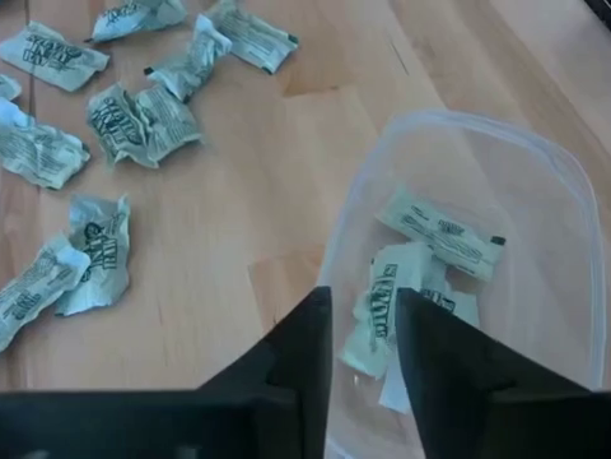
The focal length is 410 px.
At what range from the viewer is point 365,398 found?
16.8 cm

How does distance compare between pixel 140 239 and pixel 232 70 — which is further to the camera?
pixel 232 70

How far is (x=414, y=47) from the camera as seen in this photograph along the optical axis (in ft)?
0.843

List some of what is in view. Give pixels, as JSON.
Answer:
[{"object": "clear bin", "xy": [573, 218]}]

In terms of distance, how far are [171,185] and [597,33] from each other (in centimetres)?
29.3

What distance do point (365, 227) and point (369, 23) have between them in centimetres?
14.8

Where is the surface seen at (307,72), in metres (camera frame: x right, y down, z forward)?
(0.001, -0.094, 0.246)

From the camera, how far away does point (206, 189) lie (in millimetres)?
210

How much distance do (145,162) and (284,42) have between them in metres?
0.111

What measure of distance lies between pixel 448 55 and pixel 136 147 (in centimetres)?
19.3

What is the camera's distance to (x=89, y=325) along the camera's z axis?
7.08 inches

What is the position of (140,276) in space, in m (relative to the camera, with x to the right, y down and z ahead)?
(-0.074, 0.021, 0.190)

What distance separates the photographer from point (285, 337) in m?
0.076

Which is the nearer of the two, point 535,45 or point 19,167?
point 19,167

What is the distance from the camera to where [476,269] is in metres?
0.185

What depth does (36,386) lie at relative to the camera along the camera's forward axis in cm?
16.9

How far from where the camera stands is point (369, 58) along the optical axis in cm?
25.2

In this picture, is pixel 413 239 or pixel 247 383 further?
pixel 413 239
